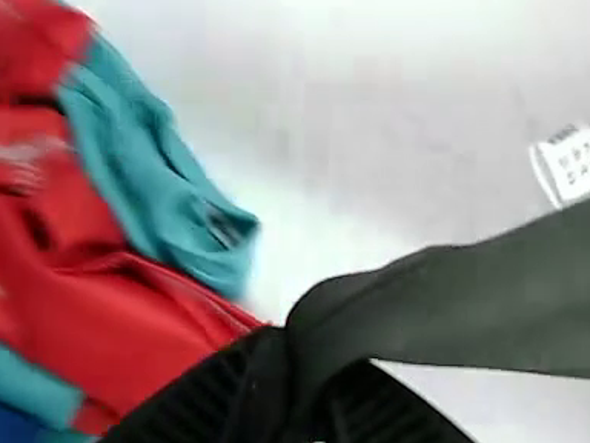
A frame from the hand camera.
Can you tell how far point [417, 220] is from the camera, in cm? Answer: Roughly 25.4 centimeters.
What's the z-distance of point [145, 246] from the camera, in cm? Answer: That's 23.0 centimeters.
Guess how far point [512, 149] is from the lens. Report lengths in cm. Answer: The camera is 24.8 centimeters from point [512, 149].
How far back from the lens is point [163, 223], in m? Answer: It's roughly 0.229 meters from the lens.
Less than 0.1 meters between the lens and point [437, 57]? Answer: No.
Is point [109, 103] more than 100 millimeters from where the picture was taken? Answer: Yes.
